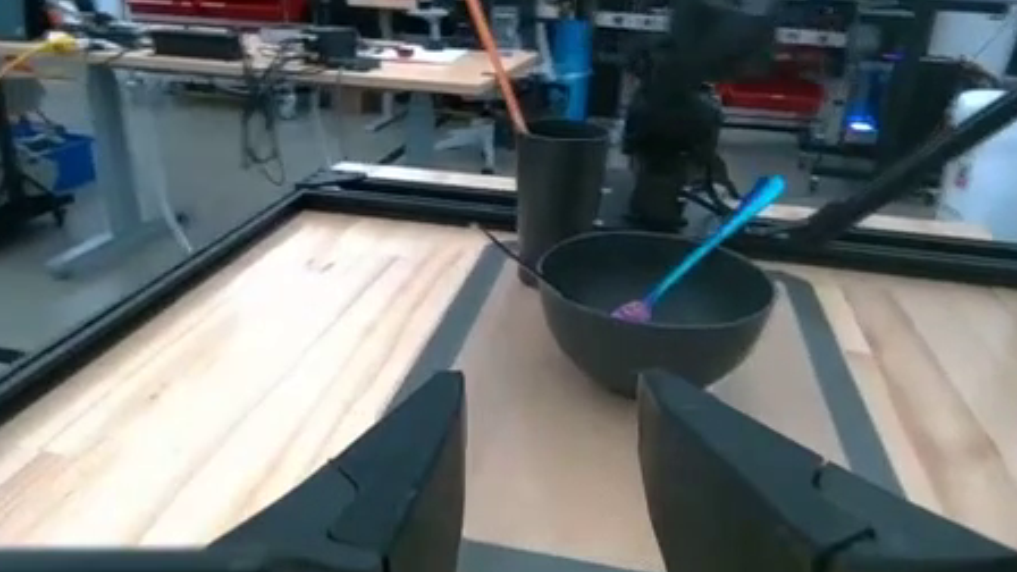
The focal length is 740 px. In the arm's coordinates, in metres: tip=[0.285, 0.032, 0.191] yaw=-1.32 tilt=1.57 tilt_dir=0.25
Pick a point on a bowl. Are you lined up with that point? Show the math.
Bowl: pixel (602, 266)
Where the gripper would land, going straight down: below the picture
Offset right in the picture ≈ 0.077 m
Offset up in the picture ≈ 0.407 m
Picture right, in the arm's axes = (cos(yaw), sin(yaw)) = (cos(-1.32), sin(-1.32)) = (0.248, -0.969)
Picture up, in the arm's axes = (-sin(yaw), cos(yaw)) = (0.969, 0.248)
Move = offset right × picture right + offset up × picture up = 0.077 × (0.248, -0.969) + 0.407 × (0.969, 0.248) = (0.413, 0.026) m
Goal = tip + move = (0.285, 0.032) + (0.413, 0.026) = (0.698, 0.058) m
Length of the move = √(0.413² + 0.026²) = 0.414 m
Lined up (within 0.02 m)? 0.414 ≥ 0.02, so no
